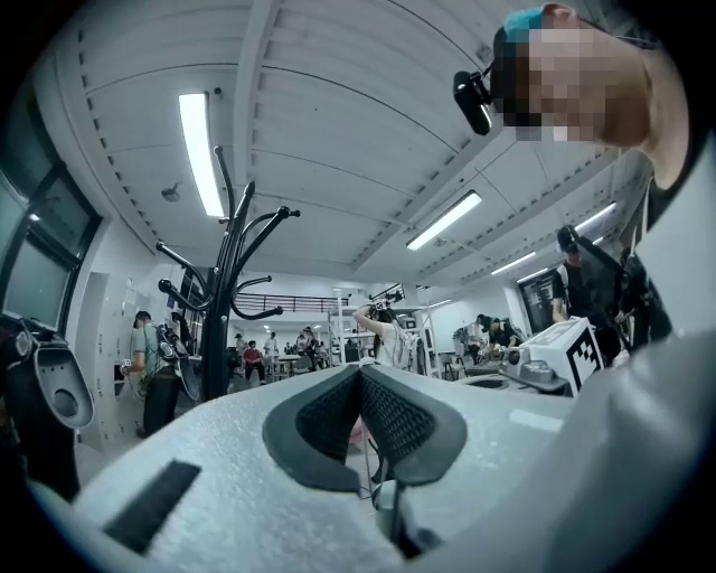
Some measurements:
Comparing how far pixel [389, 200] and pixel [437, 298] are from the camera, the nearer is pixel [389, 200].
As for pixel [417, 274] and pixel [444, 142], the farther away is pixel [417, 274].
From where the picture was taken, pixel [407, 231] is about 2.59 metres away.
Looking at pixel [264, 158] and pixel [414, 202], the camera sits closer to pixel [264, 158].
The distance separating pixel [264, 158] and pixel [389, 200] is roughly 1.50 metres.
